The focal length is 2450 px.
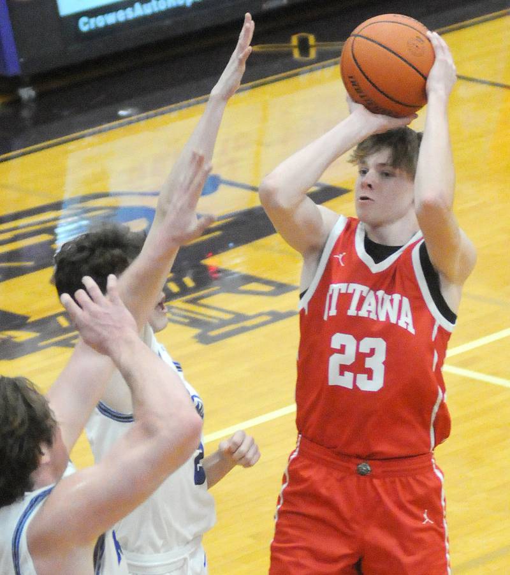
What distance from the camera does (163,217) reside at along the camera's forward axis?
648 centimetres

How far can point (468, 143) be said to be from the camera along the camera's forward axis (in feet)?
69.4

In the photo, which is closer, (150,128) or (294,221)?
(294,221)

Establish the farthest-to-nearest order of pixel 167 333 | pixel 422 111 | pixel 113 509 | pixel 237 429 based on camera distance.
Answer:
pixel 422 111 → pixel 167 333 → pixel 237 429 → pixel 113 509

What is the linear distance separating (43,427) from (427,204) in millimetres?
2204

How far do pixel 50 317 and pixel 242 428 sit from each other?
3.58 m

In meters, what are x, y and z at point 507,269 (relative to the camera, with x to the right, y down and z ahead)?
(1.67, -0.12, 16.27)

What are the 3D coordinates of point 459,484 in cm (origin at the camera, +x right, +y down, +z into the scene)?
(96, 92, 1147)

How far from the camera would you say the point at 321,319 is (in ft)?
25.6

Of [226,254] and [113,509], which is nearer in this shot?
[113,509]

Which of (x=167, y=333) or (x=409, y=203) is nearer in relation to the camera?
(x=409, y=203)

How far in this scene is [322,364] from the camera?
772 cm

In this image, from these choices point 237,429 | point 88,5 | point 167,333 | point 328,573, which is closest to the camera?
point 328,573

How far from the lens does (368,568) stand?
7.59 meters

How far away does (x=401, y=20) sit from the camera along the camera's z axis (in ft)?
27.2

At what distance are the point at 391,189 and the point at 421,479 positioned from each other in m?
0.95

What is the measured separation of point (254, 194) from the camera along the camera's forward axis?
64.9ft

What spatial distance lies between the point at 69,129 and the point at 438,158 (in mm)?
16785

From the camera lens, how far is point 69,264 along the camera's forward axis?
7348mm

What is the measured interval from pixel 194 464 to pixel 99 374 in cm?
141

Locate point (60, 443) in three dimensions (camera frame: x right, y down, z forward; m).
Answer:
(-0.43, 0.35, 5.47)

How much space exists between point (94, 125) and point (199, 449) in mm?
16452

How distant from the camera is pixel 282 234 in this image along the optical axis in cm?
799
